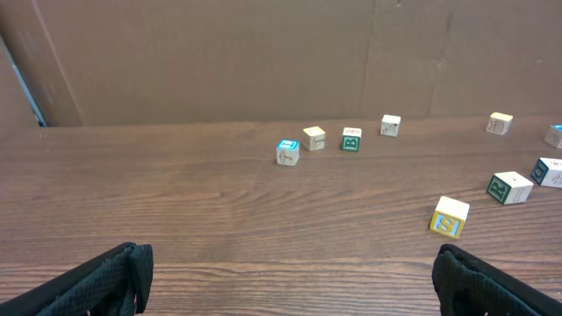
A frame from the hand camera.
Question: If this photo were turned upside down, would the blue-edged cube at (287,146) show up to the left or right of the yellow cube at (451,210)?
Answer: right

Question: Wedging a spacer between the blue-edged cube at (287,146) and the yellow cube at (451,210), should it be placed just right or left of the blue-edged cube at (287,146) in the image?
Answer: right

